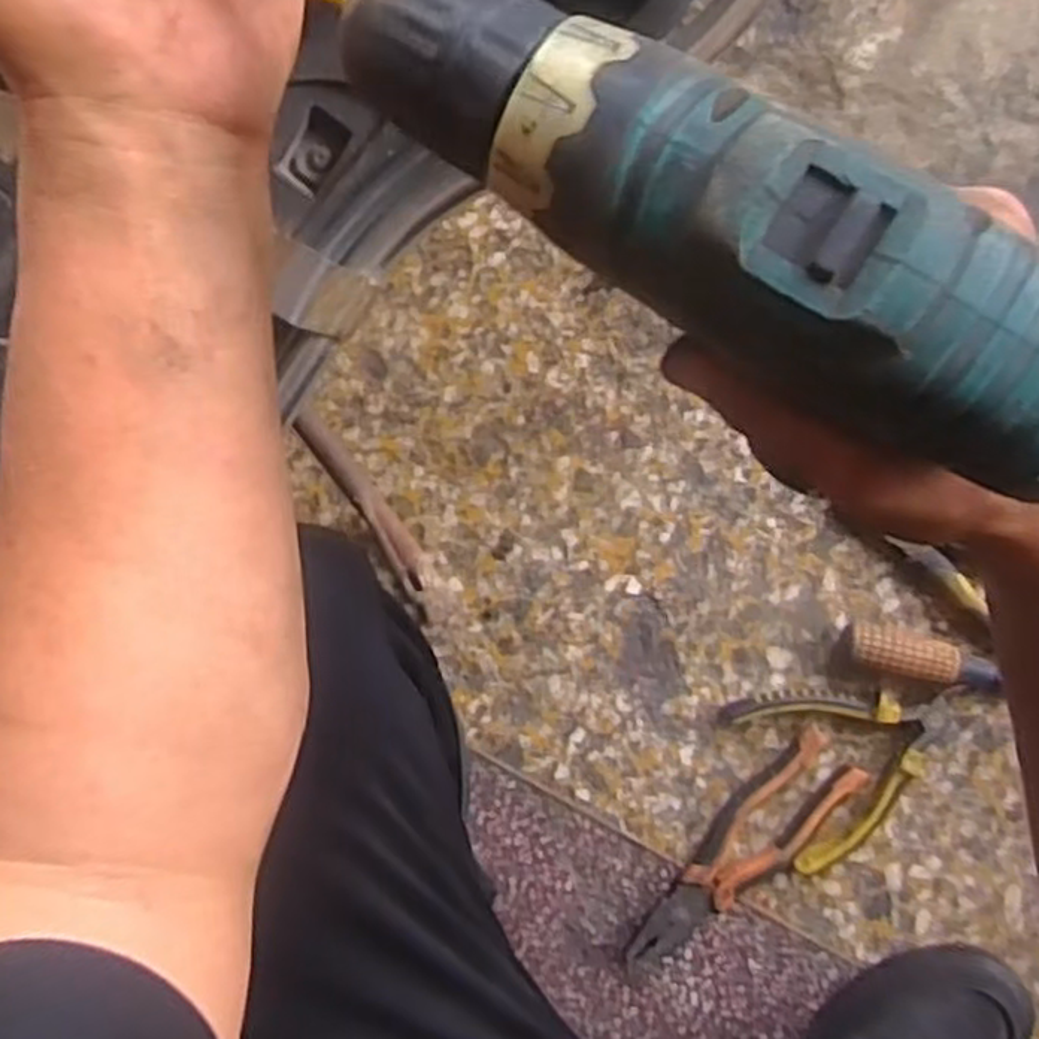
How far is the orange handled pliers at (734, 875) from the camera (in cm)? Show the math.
Edge pixels: (823, 748), (623, 955)
Actual size parallel to the image plane ~ 19.1 cm
Apparent size = sqrt((823 - 623)**2 + (955 - 748)**2) = 288 px
Focal length ~ 1000 px
Distance from the camera = focal length * actual size / apparent size = 1000 * 19.1 / 288 = 66.3 cm
